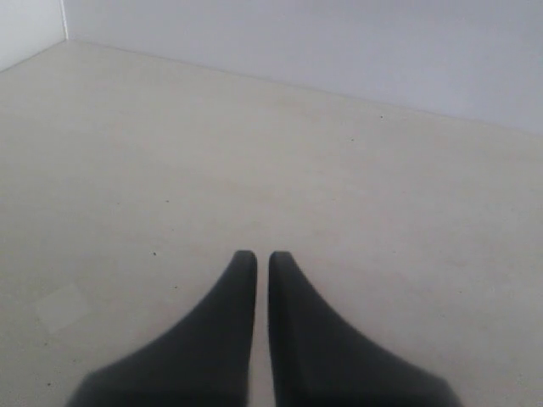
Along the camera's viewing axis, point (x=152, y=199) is 0.38 m out.
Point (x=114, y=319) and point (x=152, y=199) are 0.13 m apart.
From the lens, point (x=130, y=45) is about 0.62 m away.
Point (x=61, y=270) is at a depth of 0.31 m.
